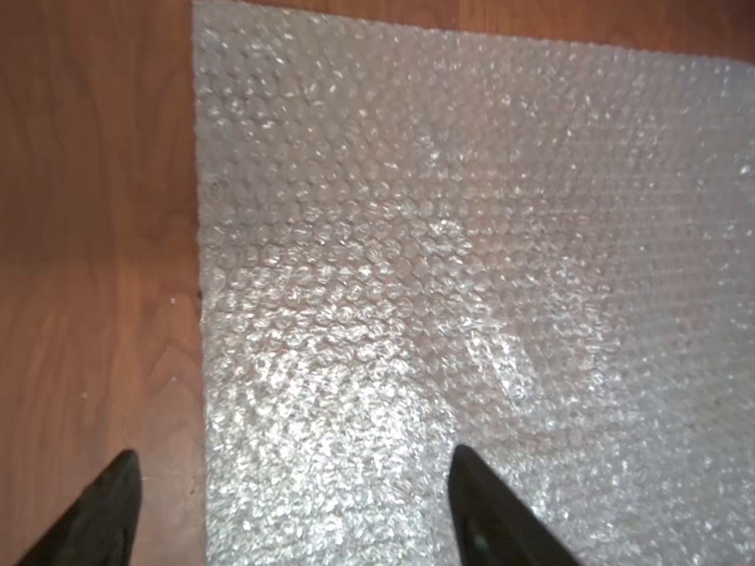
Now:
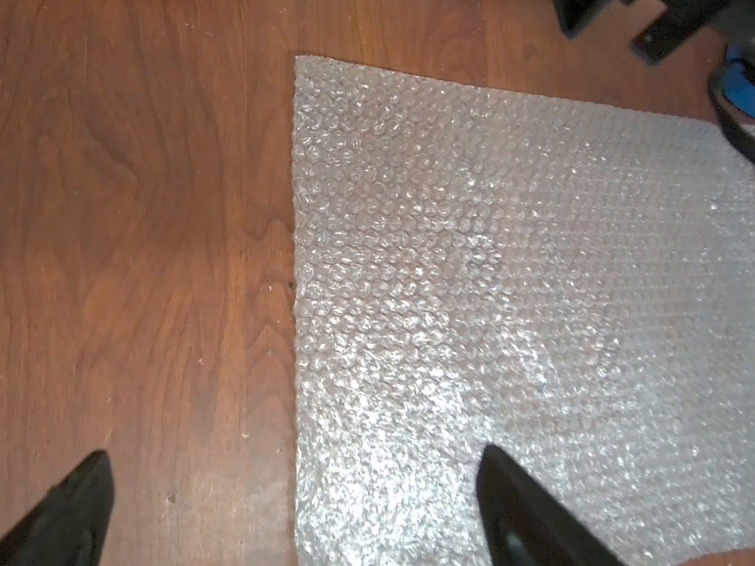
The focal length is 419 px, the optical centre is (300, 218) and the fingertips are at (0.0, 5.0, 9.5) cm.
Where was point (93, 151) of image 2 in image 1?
out of view
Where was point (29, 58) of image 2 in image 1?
out of view
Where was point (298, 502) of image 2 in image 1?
[210, 554]
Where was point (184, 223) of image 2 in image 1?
[56, 226]
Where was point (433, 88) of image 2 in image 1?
[385, 35]
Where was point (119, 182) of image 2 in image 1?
out of view
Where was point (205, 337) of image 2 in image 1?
[89, 366]
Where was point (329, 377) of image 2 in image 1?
[250, 405]
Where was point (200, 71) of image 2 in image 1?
[68, 27]
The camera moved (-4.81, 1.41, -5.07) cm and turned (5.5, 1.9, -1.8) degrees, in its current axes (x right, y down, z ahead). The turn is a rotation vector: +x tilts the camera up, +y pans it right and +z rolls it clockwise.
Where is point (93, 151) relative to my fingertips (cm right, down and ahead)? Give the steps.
In image 1: out of view, so can't triangulate
Depth ≈ 21.6 cm
Right of the camera ≈ -10.7 cm
Down from the camera ≈ -3.3 cm
From the fingertips = (right, down, depth) - fingertips = (-10.7, -3.3, 21.6) - (0.0, 5.0, 9.5) = (-10.7, -8.3, 12.1) cm
Would closing now pinch that exact spot? no
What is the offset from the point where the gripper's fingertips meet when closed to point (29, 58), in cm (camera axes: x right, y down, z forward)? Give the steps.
In image 1: out of view, so can't triangulate
Depth ≈ 21.3 cm
Right of the camera ≈ -13.8 cm
Down from the camera ≈ -7.7 cm
From the fingertips = (right, down, depth) - fingertips = (-13.8, -7.7, 21.3) - (0.0, 5.0, 9.5) = (-13.8, -12.7, 11.8) cm
Would closing now pinch that exact spot? no
